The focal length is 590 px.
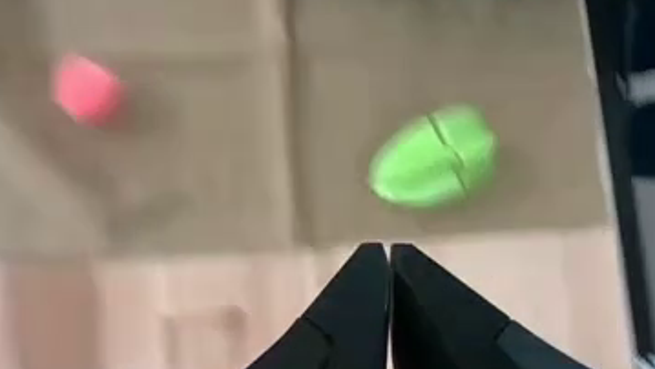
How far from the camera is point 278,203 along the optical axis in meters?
0.346

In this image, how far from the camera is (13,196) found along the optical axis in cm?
30.4

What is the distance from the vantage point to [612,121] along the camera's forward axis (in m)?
0.431

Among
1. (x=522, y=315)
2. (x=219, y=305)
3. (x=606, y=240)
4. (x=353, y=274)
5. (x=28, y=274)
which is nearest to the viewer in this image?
(x=353, y=274)

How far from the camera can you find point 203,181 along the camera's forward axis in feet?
1.098

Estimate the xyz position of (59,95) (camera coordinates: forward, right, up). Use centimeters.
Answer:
(29.8, -13.4, 4.5)

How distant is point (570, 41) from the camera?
1.396 feet

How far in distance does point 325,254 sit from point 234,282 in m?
0.056

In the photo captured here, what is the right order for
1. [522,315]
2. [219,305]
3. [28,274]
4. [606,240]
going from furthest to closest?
[606,240]
[522,315]
[219,305]
[28,274]

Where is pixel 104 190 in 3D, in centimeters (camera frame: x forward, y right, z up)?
(31.8, -11.8, -0.3)

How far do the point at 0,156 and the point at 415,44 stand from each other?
0.821ft

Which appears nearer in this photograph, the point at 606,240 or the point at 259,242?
the point at 259,242

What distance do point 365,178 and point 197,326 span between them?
13.0cm

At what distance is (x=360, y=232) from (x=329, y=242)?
2.1cm

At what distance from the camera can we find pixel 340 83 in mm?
366

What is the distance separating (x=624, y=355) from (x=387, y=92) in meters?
0.250

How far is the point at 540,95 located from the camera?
413 millimetres

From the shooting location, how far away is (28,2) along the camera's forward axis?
0.315m

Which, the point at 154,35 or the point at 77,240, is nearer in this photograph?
the point at 77,240

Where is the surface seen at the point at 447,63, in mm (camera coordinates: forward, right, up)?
(391, 80, 81)

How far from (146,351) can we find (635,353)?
0.330 meters

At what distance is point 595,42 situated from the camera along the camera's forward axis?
17.05 inches
